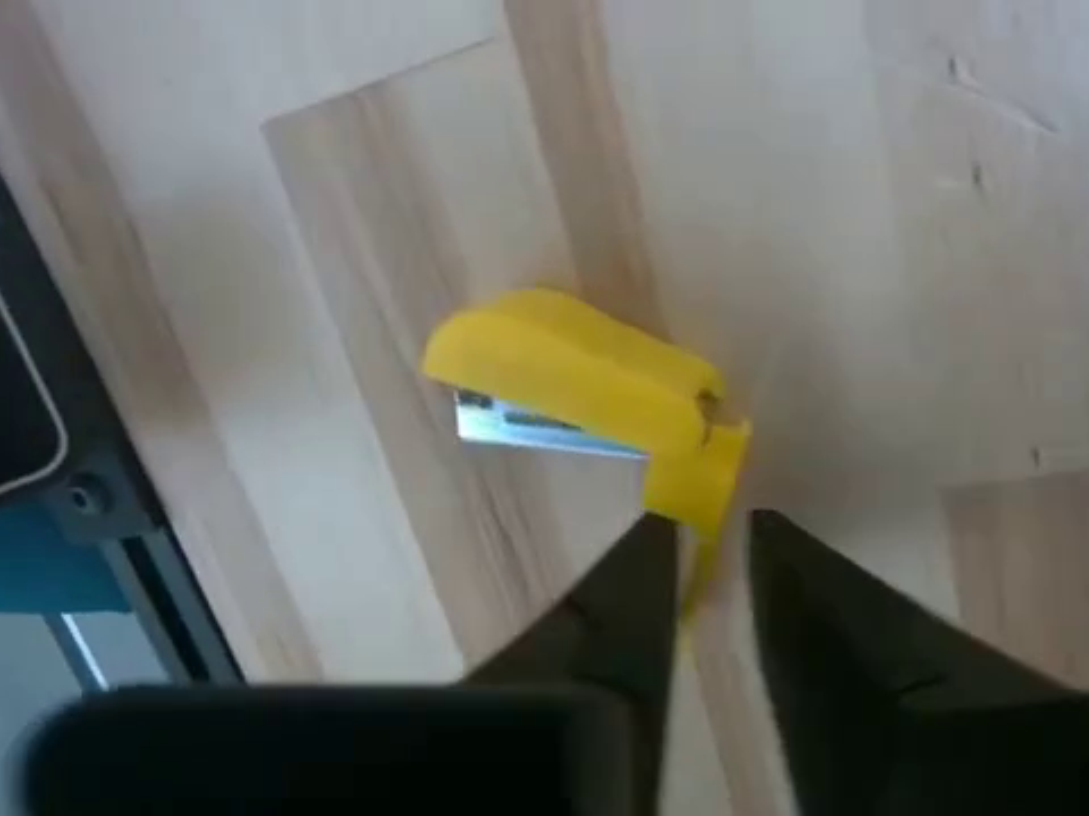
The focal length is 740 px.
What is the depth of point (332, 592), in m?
0.142
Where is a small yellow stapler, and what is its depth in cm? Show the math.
Position in the image: (572, 379)
Edge pixels: (470, 309), (724, 510)
Span in pixels = √((724 - 470)² + (510 - 309)²) = 324 px
Physical span ≈ 4.4 cm
Depth = focal length × physical span / span in pixels = 740 × 4.4 / 324 = 10.0 cm
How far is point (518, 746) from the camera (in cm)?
3.5
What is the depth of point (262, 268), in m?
0.121
